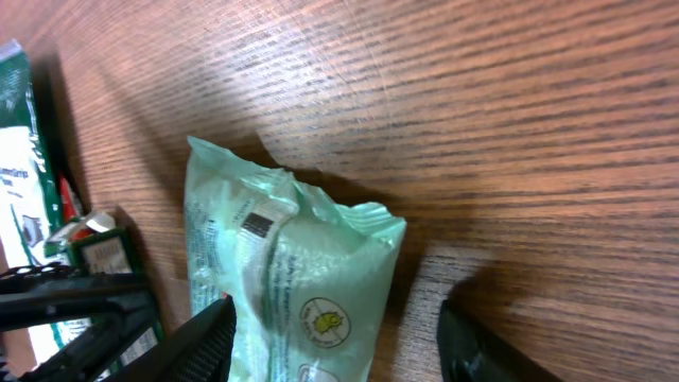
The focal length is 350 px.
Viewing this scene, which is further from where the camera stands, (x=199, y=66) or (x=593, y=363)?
(x=199, y=66)

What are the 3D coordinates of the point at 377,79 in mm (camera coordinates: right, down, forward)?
(11, -30, 92)

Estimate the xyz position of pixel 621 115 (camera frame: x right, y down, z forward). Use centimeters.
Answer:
(5.6, -1.5, 6.7)

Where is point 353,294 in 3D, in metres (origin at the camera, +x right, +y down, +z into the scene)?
(0.005, 0.027, 0.088)

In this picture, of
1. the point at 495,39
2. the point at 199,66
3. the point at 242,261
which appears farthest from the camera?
the point at 199,66

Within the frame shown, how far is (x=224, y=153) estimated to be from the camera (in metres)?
0.117

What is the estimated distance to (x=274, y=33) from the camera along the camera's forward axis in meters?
0.106

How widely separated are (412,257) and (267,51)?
7.8 centimetres

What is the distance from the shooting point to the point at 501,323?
8.8 centimetres

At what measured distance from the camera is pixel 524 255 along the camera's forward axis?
0.268 feet

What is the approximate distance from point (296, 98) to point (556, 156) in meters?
0.072

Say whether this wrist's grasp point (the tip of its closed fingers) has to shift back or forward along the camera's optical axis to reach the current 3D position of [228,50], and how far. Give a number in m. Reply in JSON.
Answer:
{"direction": "forward", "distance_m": 0.023}

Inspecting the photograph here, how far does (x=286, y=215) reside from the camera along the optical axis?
9.4 cm

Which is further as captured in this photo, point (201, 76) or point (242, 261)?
point (201, 76)

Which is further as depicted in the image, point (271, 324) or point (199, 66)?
point (199, 66)

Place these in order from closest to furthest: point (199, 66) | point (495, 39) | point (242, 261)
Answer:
point (495, 39) < point (242, 261) < point (199, 66)

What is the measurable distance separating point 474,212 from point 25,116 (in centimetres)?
23.7

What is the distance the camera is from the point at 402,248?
0.324 feet

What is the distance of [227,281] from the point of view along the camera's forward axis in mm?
106

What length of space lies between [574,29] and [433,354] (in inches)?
3.52

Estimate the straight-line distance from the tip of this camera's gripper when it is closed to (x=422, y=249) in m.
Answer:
0.030

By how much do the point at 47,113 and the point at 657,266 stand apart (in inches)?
11.16

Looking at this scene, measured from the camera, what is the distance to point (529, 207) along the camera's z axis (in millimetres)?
79

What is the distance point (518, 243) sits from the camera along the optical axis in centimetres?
8.2

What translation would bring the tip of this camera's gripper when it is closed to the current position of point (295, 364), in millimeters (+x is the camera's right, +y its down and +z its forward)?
(-11, 14, 1)

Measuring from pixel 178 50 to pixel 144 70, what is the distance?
2.6 centimetres

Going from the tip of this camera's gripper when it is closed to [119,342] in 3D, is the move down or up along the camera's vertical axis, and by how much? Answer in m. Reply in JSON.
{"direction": "down", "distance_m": 0.022}
